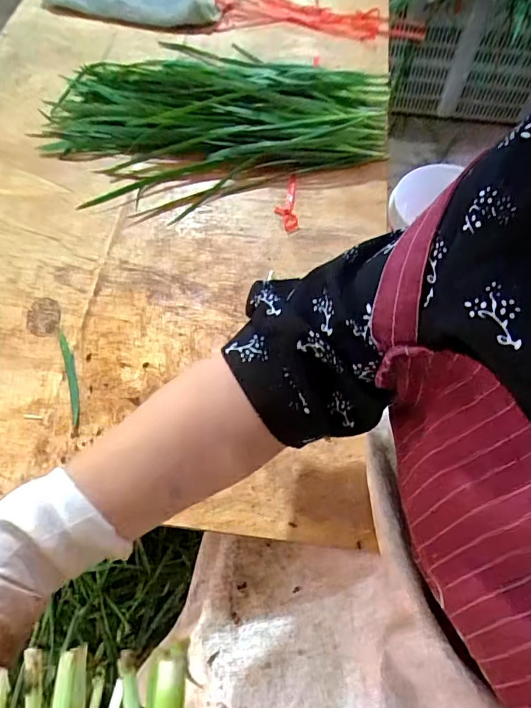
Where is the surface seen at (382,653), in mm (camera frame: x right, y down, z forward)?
(81, 206, 326)

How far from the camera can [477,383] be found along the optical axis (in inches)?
9.25

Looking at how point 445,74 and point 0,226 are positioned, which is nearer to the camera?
point 0,226

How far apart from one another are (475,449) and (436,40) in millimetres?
1452

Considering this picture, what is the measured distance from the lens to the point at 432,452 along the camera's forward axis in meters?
0.258

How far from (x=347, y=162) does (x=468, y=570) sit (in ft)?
1.594

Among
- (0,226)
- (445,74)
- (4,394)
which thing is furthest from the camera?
(445,74)

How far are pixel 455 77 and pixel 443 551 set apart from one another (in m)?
1.609

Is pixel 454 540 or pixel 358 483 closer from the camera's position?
pixel 454 540

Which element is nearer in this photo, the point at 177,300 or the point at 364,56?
the point at 177,300

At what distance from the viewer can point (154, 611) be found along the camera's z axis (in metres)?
0.689

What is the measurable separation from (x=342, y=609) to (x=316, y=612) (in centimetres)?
2.3

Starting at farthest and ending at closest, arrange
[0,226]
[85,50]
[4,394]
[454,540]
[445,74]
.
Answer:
[445,74] > [85,50] > [0,226] > [4,394] > [454,540]

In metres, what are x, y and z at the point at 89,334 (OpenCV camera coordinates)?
(-0.179, -0.020, 0.482)

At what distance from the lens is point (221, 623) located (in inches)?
15.98

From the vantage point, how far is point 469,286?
218 millimetres

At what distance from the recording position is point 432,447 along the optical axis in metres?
0.258

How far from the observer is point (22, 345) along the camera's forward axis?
0.480 metres

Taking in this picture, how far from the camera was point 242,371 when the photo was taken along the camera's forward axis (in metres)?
0.293

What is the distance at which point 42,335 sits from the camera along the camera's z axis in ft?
1.593

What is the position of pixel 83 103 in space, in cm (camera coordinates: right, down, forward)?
(-24.7, -34.1, 64.3)

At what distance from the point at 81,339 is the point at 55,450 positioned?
11.4 cm

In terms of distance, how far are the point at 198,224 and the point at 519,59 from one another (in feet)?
4.238
